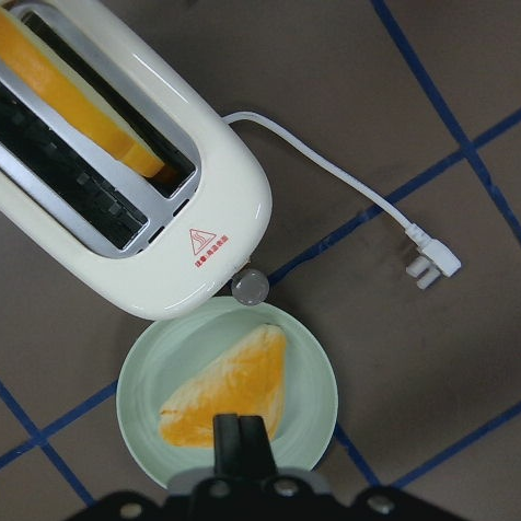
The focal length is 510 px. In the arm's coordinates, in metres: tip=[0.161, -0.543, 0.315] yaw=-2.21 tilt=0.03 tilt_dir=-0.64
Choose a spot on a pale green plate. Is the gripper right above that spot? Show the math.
Pale green plate: at (174, 347)
Spot straight below the gripper: (215, 300)
Offset right in the image: about -0.038 m
Offset up in the image: about -0.046 m
Image right, in the arm's axes = (cos(yaw), sin(yaw)) = (cos(-2.21), sin(-2.21)) = (-0.597, -0.803)
Image up, in the arm's axes = (-sin(yaw), cos(yaw)) = (0.803, -0.597)
Move = offset right * image right + offset up * image up = -0.038 * (-0.597, -0.803) + (-0.046) * (0.803, -0.597) = (-0.014, 0.058) m
Target = tip + move = (0.161, -0.543) + (-0.014, 0.058) = (0.147, -0.485) m
Distance to move = sqrt((-0.014)^2 + 0.058^2) = 0.060 m
Lined up (within 0.02 m)? 0.060 >= 0.02, so no
